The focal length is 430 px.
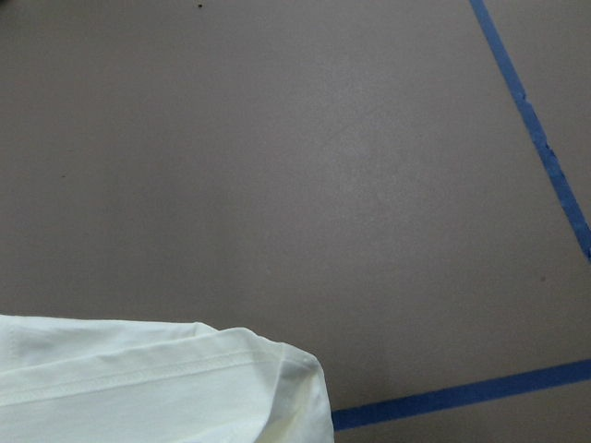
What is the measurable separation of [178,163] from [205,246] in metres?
0.07

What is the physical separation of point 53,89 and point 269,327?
252 mm

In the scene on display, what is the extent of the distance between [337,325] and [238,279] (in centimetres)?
6.6

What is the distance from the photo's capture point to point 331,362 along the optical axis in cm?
24.2

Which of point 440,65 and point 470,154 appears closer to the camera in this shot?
point 470,154

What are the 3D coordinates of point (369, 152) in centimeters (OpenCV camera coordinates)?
(5.0, -4.6, 29.1)

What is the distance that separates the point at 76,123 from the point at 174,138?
0.257 feet

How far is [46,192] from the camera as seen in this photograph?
0.30m

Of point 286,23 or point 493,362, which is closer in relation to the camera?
point 493,362

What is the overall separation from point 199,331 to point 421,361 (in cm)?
12.9

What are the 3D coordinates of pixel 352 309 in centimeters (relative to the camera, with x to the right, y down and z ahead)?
(3.3, 5.3, 25.3)

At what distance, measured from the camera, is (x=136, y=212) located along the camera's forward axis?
28.7cm

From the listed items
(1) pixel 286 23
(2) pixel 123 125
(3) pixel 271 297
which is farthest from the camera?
(1) pixel 286 23

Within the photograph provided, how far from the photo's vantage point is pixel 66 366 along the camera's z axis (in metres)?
0.25

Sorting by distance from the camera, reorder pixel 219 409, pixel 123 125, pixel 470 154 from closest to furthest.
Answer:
pixel 219 409 → pixel 470 154 → pixel 123 125

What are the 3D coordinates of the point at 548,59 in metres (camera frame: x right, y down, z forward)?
(0.182, -0.117, 0.309)

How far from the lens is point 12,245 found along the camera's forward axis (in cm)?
28.4

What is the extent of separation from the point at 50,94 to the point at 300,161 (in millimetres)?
205

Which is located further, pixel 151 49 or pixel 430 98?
pixel 151 49

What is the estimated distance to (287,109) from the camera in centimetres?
30.9

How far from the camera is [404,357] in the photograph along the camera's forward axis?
0.24 meters

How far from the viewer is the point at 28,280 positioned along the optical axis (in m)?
0.27

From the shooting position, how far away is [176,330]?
9.94 inches
